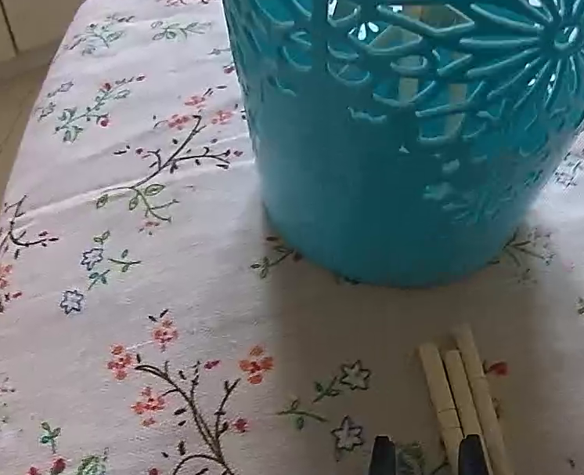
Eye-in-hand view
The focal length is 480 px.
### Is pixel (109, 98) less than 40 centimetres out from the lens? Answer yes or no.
yes

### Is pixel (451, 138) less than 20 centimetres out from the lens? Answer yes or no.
yes

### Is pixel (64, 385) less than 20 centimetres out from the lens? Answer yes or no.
yes

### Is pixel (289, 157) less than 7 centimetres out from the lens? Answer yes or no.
no

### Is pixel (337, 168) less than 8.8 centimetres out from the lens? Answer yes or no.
no

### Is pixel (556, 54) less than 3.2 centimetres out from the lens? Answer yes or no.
no

